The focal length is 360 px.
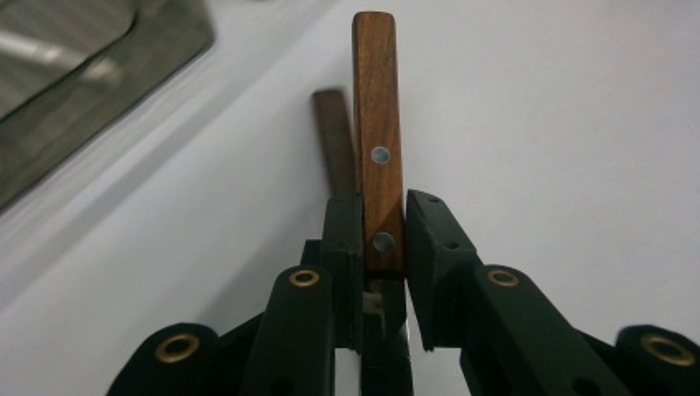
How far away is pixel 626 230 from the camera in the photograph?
15.8 centimetres

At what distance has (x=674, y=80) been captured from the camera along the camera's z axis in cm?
19.2

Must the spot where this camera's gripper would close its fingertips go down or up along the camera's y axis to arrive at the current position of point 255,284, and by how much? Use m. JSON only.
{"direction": "down", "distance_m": 0.026}

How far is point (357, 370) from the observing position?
0.405 feet

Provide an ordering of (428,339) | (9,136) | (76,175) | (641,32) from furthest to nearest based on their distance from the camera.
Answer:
(641,32) > (76,175) > (9,136) > (428,339)

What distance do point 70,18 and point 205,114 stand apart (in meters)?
0.074

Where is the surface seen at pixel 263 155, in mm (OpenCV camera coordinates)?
(-39, -19, 160)

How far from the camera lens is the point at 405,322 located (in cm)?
8.5

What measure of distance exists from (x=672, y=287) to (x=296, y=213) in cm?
16.2

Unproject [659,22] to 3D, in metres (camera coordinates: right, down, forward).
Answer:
(0.180, -0.102, 0.207)

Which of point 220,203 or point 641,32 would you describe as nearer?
point 220,203

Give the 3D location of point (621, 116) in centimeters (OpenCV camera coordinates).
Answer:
(13.8, -4.2, 18.1)

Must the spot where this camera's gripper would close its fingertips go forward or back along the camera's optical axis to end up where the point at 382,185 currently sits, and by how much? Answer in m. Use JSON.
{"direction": "back", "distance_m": 0.018}

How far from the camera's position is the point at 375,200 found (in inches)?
3.73

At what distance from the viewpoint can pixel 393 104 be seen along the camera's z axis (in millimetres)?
101

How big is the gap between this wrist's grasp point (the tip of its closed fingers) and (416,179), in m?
0.054

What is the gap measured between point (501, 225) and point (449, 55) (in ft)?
0.308

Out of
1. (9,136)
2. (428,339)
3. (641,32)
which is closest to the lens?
(428,339)

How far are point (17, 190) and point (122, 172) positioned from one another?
3.7cm

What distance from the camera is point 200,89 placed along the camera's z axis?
170 mm

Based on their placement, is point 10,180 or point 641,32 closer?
point 10,180

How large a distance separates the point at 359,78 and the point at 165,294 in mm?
107

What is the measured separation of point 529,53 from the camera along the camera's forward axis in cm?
19.2

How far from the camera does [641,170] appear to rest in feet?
0.558

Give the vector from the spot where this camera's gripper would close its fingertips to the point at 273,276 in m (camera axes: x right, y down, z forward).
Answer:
(-0.040, 0.023, 0.028)

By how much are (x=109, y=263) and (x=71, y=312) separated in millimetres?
21
